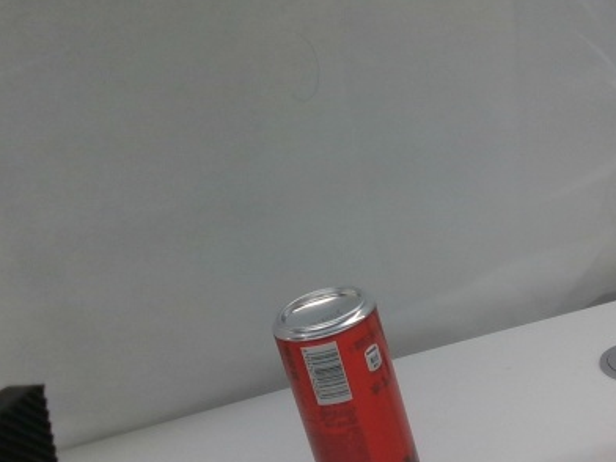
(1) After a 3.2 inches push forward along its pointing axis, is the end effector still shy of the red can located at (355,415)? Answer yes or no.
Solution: yes
